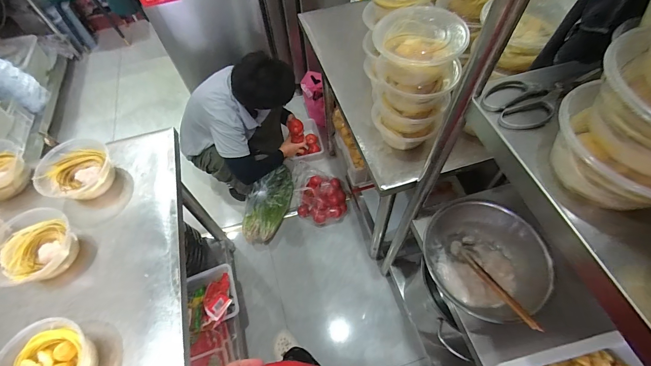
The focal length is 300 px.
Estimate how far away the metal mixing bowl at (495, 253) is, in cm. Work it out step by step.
Opposite edges: (424, 258), (552, 259)
Actual size ≈ 31.8 cm
Size in the image = sqrt((552 - 424)^2 + (259 - 258)^2) = 128 px
Depth = focal length * actual size / size in the image = 300 * 31.8 / 128 = 74.5 cm
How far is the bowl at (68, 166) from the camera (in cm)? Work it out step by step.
Opposite edges: (34, 170), (115, 170)
Actual size ≈ 20.6 cm
Size in the image = 115 - 34 = 81 px
Depth = focal length * actual size / size in the image = 300 * 20.6 / 81 = 76.3 cm
